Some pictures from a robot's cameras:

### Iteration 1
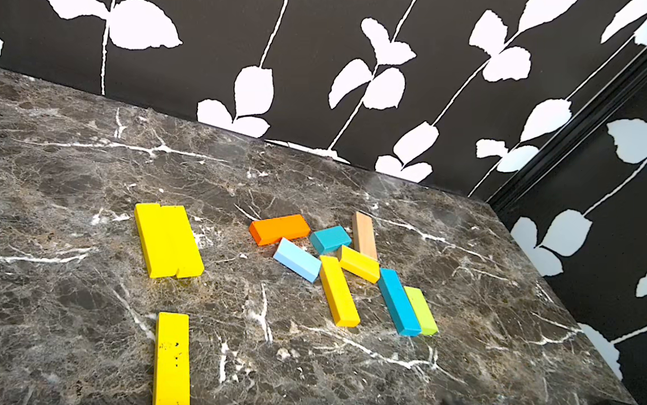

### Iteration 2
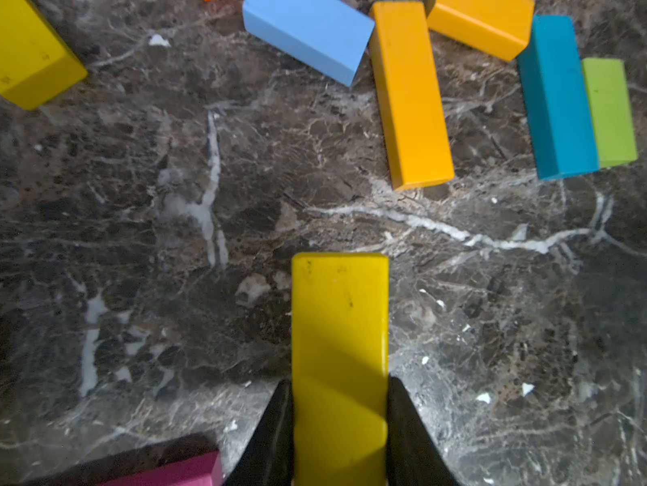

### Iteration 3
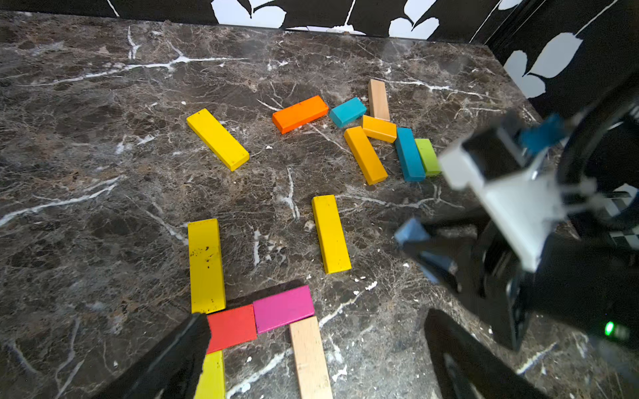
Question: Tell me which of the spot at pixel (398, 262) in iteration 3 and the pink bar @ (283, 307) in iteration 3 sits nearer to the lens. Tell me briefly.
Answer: That would be the pink bar @ (283, 307) in iteration 3.

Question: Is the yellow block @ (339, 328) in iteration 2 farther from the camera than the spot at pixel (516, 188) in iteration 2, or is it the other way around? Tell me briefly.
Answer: The spot at pixel (516, 188) in iteration 2 is more distant.

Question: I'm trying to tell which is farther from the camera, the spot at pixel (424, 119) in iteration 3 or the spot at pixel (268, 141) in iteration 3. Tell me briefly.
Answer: The spot at pixel (424, 119) in iteration 3 is further.

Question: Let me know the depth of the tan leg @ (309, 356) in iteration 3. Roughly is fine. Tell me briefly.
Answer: It's about 9 inches away.

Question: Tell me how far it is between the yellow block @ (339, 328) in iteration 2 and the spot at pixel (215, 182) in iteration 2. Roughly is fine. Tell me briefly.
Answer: I'd say 4 inches.

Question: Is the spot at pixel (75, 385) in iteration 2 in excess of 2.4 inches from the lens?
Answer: yes

